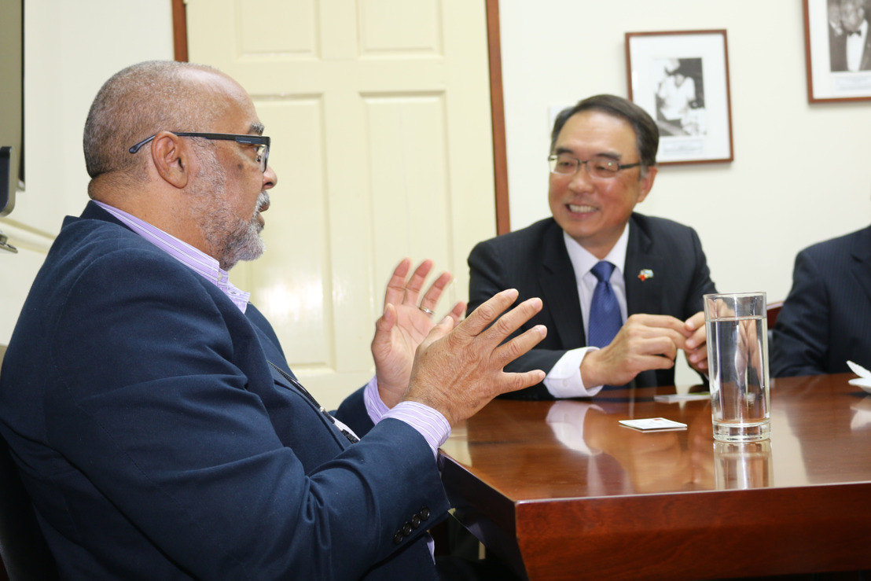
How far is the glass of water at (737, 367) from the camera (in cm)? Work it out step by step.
Endpoints: (735, 293), (742, 442)
Actual span ≈ 20.4 cm
Span in the image = √((742 - 735)² + (442 - 293)²) = 149 px
Focal length ≈ 770 px
Depth = focal length · actual span / span in the image = 770 · 20.4 / 149 = 105.4 cm
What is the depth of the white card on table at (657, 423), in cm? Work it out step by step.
Endpoints: (623, 425), (683, 423)
Actual span ≈ 9.4 cm
Span in the image = √((683 - 623)² + (425 - 423)²) = 60 px
Depth = focal length · actual span / span in the image = 770 · 9.4 / 60 = 120.6 cm
